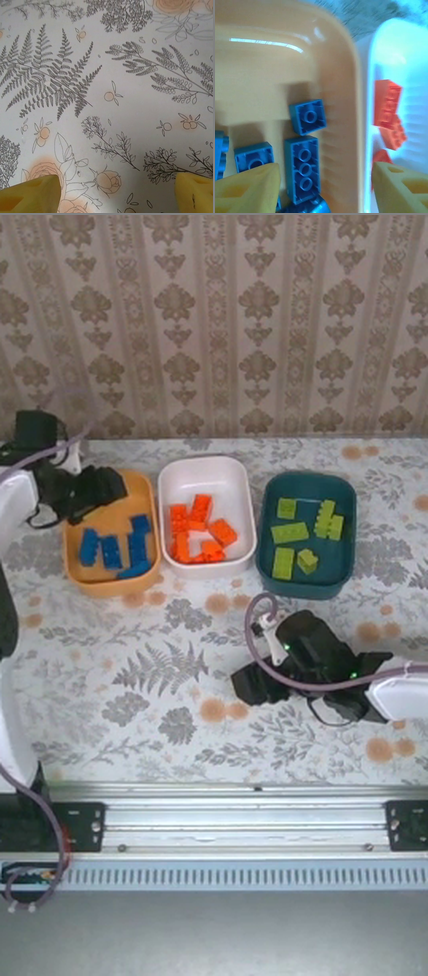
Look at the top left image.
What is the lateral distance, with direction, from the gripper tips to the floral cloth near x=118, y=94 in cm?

right: 0.2 cm

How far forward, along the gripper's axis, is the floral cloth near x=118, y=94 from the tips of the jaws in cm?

7.0 cm

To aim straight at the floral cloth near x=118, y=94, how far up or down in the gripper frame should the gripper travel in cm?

up: 2.3 cm

